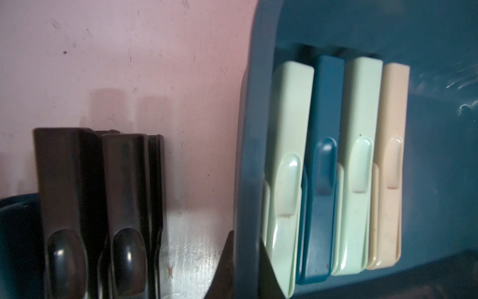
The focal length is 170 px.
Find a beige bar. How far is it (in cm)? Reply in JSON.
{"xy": [386, 208], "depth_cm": 12.2}
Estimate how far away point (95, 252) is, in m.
0.09
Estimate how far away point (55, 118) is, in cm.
10.6
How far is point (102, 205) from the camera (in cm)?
9.2
